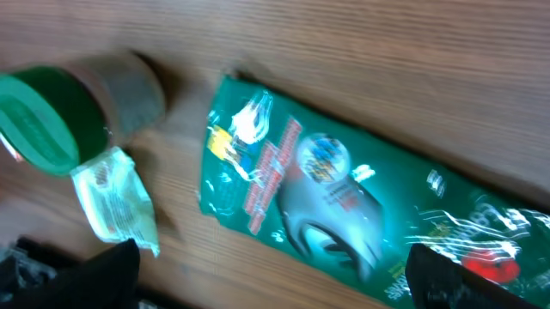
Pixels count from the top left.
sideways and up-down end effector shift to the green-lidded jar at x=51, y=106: Left: 114 mm, then up: 34 mm
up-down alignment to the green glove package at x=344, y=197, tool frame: Down: 34 mm
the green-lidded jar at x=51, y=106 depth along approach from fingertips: 67 mm
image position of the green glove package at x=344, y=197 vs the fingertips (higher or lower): Higher
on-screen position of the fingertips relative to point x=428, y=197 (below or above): Below
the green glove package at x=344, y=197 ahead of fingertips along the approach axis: 86 mm
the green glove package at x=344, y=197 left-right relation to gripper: Right
